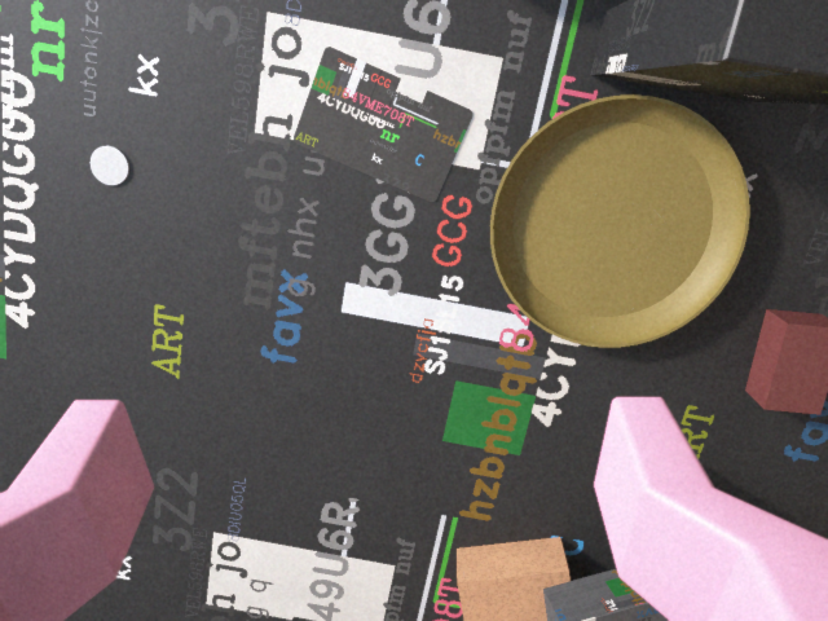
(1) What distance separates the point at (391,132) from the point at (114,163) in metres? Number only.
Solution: 0.157
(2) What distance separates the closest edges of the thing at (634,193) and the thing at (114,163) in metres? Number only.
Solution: 0.205
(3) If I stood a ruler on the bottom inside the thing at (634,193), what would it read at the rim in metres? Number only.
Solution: 0.014
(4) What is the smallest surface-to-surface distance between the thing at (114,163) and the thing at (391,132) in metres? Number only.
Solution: 0.096
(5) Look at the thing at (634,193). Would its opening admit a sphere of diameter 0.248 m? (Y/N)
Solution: N
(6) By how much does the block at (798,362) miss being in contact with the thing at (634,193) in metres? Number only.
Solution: 0.038
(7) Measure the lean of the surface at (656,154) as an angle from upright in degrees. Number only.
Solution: 90
